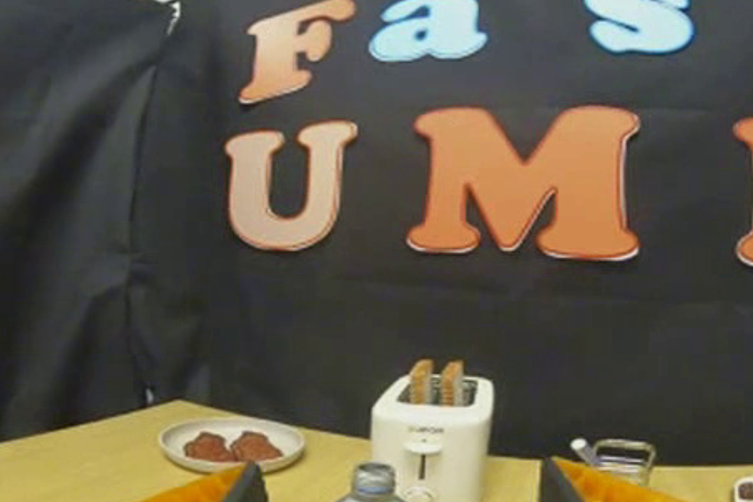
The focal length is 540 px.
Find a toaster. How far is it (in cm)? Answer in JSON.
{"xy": [428, 433], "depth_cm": 55.3}
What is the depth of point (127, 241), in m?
1.048
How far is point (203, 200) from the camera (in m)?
1.083
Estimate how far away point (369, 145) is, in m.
0.940
